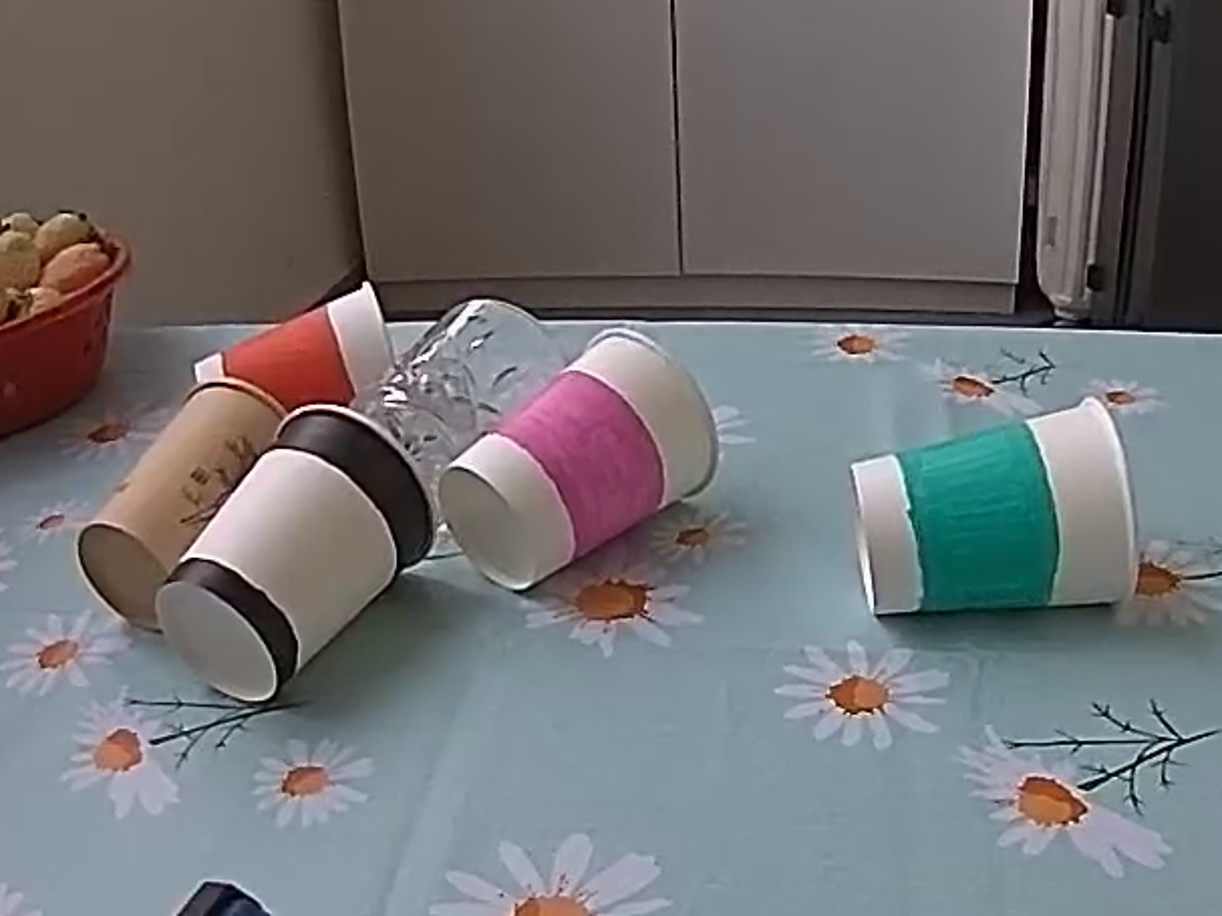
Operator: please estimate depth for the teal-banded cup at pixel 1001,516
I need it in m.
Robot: 0.40 meters
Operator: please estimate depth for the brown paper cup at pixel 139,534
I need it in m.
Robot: 0.40 meters
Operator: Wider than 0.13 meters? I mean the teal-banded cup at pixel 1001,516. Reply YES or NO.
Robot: NO
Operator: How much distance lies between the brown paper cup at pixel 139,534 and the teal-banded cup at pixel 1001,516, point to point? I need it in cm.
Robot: 30 centimeters
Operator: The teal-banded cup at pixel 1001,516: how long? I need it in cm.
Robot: 9 centimeters
